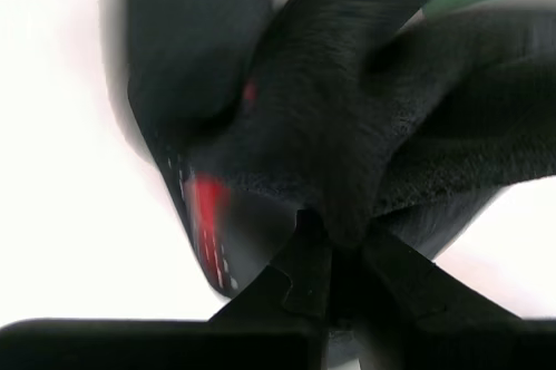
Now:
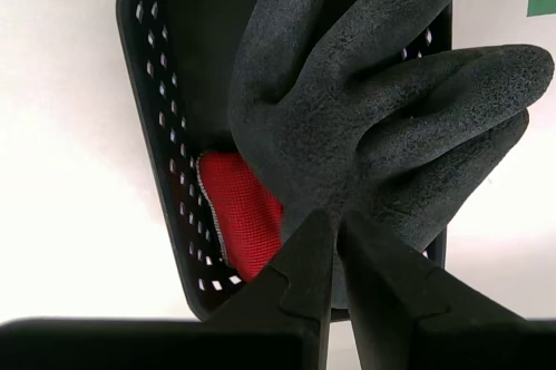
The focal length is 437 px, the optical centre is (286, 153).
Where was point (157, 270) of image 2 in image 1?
[186, 280]
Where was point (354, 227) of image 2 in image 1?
on the gripper
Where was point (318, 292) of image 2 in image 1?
on the gripper
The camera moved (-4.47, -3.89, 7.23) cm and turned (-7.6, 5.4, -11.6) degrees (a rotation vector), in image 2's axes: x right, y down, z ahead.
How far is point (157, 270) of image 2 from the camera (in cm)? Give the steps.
In image 1: (186, 280)
Lens distortion: small
Corrected for the turn = (186, 280) rotated by (7.6, -5.4, 11.6) degrees = (127, 196)
Parallax in y = 196 - 270 = -74 px
Pixels from centre = 196 - 153 = 43 px
Depth = (focal length * move down - pixels from centre * move ahead) / parallax = (437 * (-3.89) - 43 * 7.23) / (-74) = (-1699.93 - 310.89) / (-74) = -2010.82 / (-74) = 27.2 cm
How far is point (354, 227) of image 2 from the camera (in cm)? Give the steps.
In image 1: it moves with the camera, so can't triangulate
Estimated depth: about 9.0 cm
